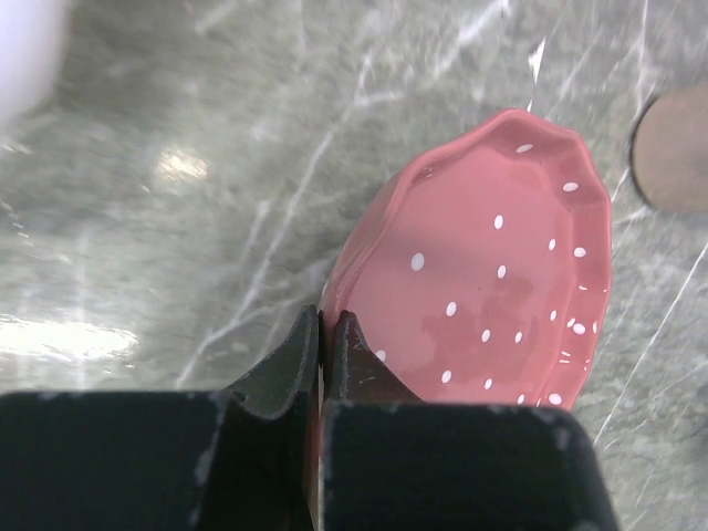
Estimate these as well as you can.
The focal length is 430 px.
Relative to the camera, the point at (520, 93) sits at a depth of 0.263 meters.
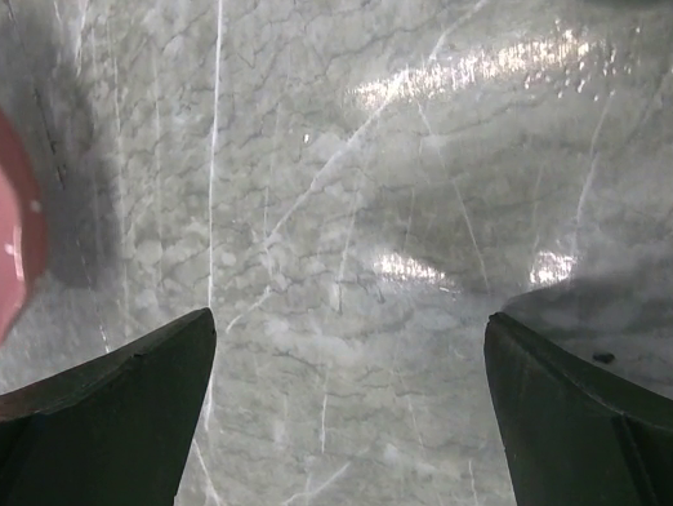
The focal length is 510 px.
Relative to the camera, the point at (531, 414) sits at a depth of 0.103 meters.
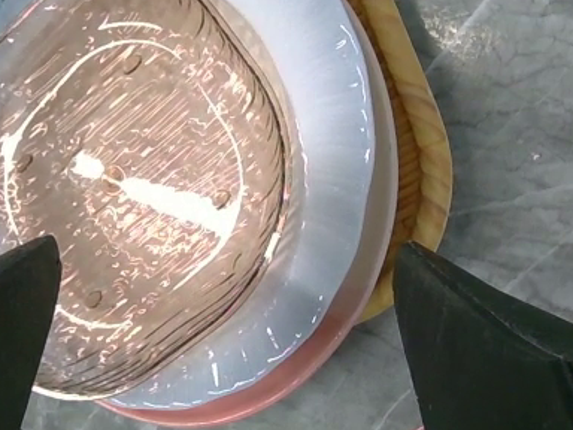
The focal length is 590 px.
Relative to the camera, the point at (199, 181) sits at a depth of 0.199 meters.
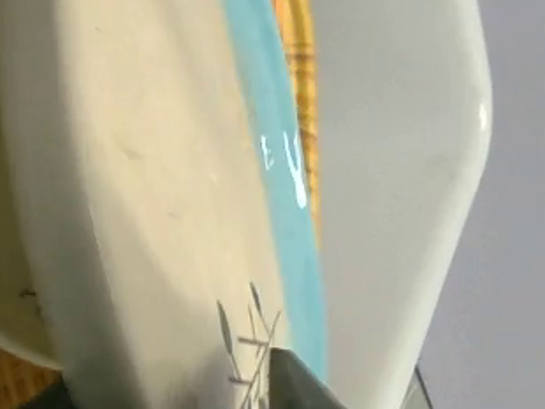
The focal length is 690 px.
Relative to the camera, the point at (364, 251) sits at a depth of 0.347 meters.
